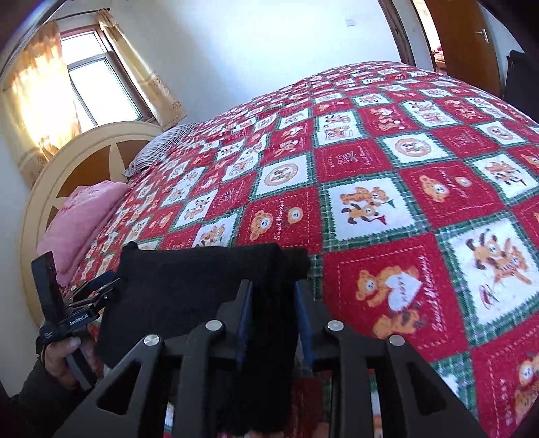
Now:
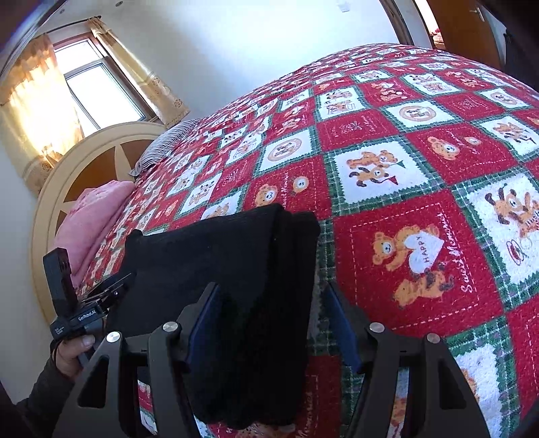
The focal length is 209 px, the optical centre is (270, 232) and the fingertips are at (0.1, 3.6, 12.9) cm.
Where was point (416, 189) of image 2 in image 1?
[403, 231]
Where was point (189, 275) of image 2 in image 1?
[186, 296]
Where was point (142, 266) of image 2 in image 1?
[139, 281]
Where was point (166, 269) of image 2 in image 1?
[164, 288]
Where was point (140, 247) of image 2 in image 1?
[137, 262]
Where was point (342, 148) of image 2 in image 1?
[337, 180]
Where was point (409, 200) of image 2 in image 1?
[394, 241]
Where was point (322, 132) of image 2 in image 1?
[318, 160]
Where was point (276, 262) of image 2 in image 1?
[270, 294]
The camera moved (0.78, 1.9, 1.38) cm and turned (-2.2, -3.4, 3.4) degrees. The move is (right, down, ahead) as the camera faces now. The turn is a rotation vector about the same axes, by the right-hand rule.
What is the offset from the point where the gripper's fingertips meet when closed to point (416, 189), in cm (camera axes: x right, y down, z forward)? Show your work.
Match in image 1: (403, 231)
Lens distortion: too large to triangulate
Estimated depth: about 12.7 cm
Right of the camera: about 11.1 cm
Down from the camera: about -3.2 cm
Offset = (right, down, depth) - fingertips = (11.1, -3.2, 12.7) - (0.1, 3.6, 12.9) = (11.0, -6.8, -0.2) cm
Would the fingertips close on that exact spot? no
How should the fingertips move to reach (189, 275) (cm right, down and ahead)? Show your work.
Match in image 1: (186, 296)
Lens distortion: too large to triangulate
Estimated depth: about 16.1 cm
Right of the camera: about -6.7 cm
Down from the camera: about 3.6 cm
Offset = (right, down, depth) - fingertips = (-6.7, 3.6, 16.1) - (0.1, 3.6, 12.9) = (-6.8, 0.0, 3.2) cm
Would the fingertips close on that exact spot? no
